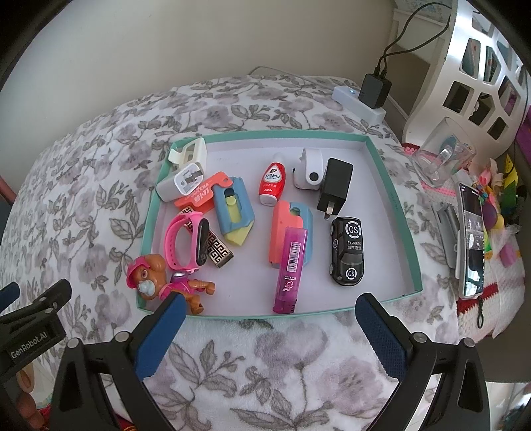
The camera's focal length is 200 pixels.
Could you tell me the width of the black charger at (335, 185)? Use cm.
3.0 centimeters

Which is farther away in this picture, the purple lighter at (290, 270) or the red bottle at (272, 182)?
The red bottle

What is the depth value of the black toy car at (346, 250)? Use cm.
18.6 centimeters

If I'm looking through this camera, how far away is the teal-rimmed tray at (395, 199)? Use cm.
21.7 centimeters

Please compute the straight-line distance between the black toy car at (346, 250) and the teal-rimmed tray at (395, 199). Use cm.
10.6 centimeters

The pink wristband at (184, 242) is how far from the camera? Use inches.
8.6 inches

